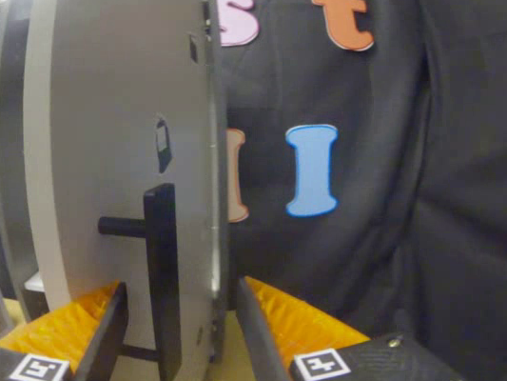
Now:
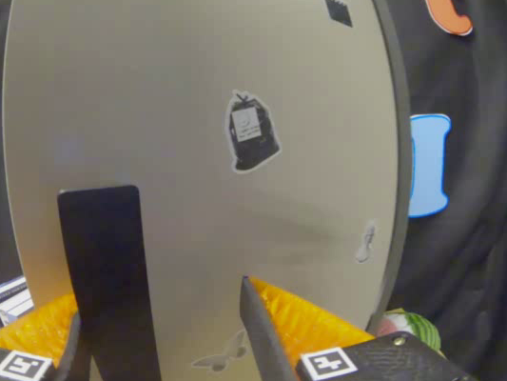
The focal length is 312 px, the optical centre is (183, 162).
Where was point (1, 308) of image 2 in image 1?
out of view
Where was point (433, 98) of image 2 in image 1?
[318, 110]
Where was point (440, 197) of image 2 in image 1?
[328, 200]
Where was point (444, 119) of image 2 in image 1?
[330, 129]
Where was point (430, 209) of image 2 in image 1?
[315, 211]
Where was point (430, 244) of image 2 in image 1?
[320, 244]
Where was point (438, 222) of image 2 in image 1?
[327, 223]
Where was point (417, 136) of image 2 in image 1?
[298, 145]
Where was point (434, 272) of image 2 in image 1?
[331, 268]
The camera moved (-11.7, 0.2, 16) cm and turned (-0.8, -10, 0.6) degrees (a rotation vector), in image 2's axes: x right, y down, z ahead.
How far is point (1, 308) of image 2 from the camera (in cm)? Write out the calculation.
In image 1: out of view, so can't triangulate
Depth by eye: about 46.1 cm
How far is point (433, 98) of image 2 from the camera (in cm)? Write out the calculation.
In image 1: (318, 110)
Lens distortion: too large to triangulate
Depth by eye: about 63.6 cm
